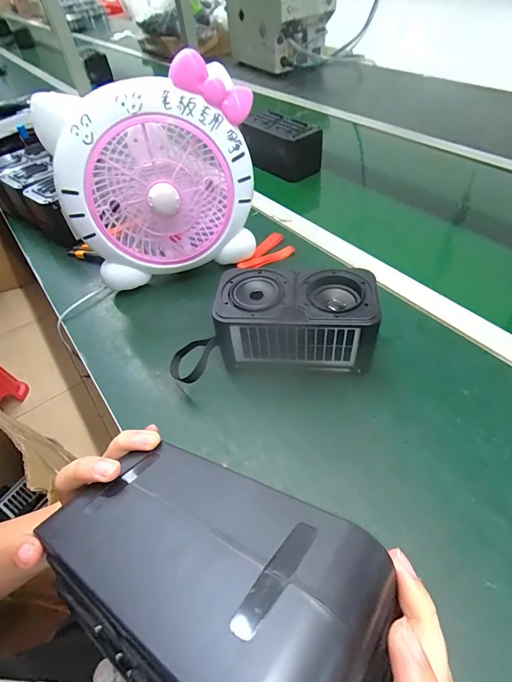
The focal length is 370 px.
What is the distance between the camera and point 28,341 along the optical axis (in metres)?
1.549

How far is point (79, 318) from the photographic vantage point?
561mm

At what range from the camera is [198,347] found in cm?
44.0

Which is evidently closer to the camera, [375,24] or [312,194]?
[312,194]

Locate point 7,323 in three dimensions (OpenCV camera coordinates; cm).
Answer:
(-106.6, -7.3, 158.9)

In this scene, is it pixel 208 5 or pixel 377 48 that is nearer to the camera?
pixel 377 48

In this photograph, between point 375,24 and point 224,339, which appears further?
point 375,24

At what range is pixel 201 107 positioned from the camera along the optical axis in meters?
0.449

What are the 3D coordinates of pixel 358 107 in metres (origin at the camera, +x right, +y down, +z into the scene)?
(0.356, -0.813, 1.290)

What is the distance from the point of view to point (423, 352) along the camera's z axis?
0.446 m

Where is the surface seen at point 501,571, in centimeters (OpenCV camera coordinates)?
(19.8, 18.6, 29.8)

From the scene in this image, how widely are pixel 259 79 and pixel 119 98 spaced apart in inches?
47.07

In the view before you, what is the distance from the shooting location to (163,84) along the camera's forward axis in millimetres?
441

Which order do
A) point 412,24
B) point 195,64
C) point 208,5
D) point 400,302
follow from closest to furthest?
point 195,64, point 400,302, point 412,24, point 208,5

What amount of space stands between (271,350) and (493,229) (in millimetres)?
1048

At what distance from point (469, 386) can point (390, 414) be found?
0.329 ft

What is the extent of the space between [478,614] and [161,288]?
0.525 metres

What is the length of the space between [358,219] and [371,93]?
450mm

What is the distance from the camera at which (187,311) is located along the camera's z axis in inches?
20.54

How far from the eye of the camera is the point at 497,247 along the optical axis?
3.743ft

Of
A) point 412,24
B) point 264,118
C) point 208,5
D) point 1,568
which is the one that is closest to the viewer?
point 1,568

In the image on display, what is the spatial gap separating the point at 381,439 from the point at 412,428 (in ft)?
0.115

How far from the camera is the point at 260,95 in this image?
1043 millimetres
